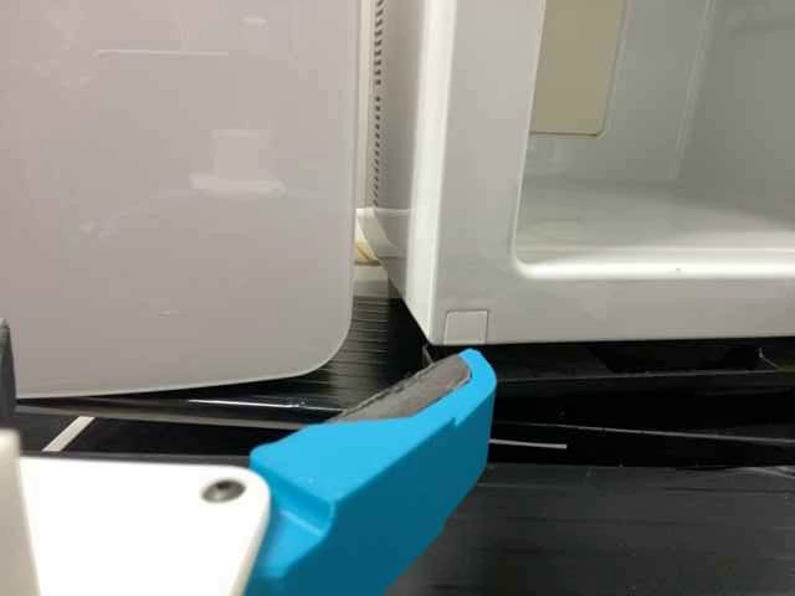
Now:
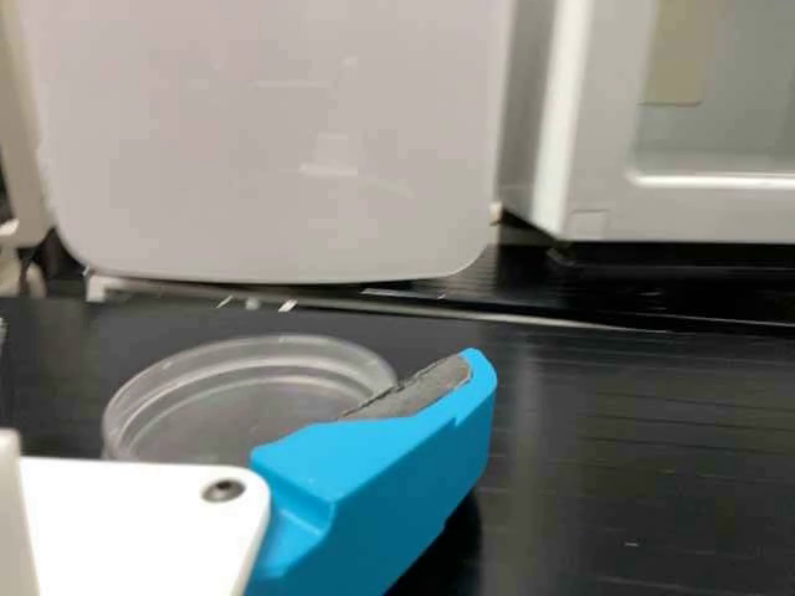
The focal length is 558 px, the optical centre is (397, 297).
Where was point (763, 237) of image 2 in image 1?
[671, 334]
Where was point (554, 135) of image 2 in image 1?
[420, 213]
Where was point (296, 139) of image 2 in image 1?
[65, 215]
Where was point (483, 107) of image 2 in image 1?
[328, 174]
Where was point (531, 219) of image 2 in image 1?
[405, 301]
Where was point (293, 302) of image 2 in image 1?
[88, 422]
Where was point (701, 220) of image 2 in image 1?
[599, 316]
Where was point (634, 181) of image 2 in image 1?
[518, 272]
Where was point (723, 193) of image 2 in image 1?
[625, 285]
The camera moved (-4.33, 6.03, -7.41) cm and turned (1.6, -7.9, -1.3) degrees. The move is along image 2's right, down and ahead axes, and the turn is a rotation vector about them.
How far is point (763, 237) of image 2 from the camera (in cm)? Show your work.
In image 1: (671, 334)
Lens distortion: small
Corrected for the turn = (671, 334) rotated by (-1.6, 7.9, 1.3) degrees = (774, 361)
Shift in y = 361 - 237 = 124 px
Pixels from centre = 361 - 297 = 64 px
Depth = (focal length · move down - pixels from centre · move ahead) / shift = (558 · 6.03 - 64 · (-7.41)) / 124 = (3364.74 - (-474.24)) / 124 = 3838.98 / 124 = 31.0 cm
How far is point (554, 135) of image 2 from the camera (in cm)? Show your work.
In image 1: (420, 213)
Lens distortion: small
Corrected for the turn = (420, 213) rotated by (-1.6, 7.9, 1.3) degrees = (500, 229)
Shift in y = 229 - 135 = 94 px
Pixels from centre = 229 - 297 = -68 px
Depth = (focal length · move down - pixels from centre · move ahead) / shift = (558 · 6.03 - (-68) · (-7.41)) / 94 = (3364.74 - 503.88) / 94 = 2860.86 / 94 = 30.4 cm
